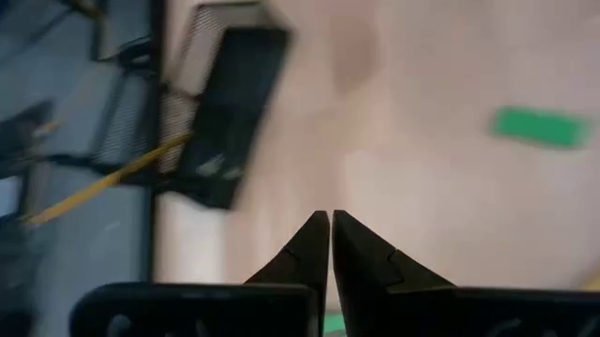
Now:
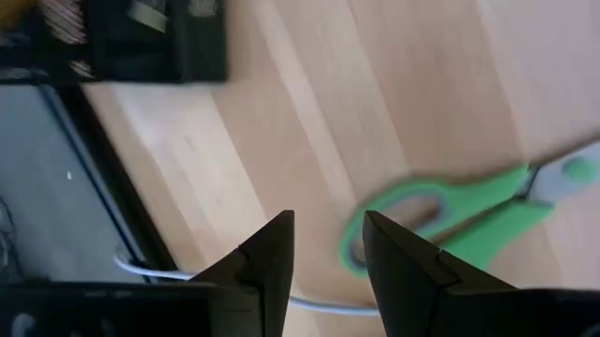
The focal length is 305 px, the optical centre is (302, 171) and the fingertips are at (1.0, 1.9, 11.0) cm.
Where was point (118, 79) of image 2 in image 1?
[178, 193]
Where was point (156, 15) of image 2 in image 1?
[210, 170]
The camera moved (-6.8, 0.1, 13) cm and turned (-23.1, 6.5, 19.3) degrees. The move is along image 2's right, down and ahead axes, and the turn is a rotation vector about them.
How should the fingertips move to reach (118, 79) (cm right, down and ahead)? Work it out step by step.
In image 1: (178, 193)
Lens distortion: small, but there's too little parallax to triangulate reliably
Estimated depth ≈ 16.6 cm
Right of the camera ≈ -10.2 cm
Down from the camera ≈ -5.1 cm
Offset = (right, down, depth) - fingertips = (-10.2, -5.1, 16.6) - (1.0, 1.9, 11.0) = (-11.2, -7.0, 5.6) cm
Between the fingers? no
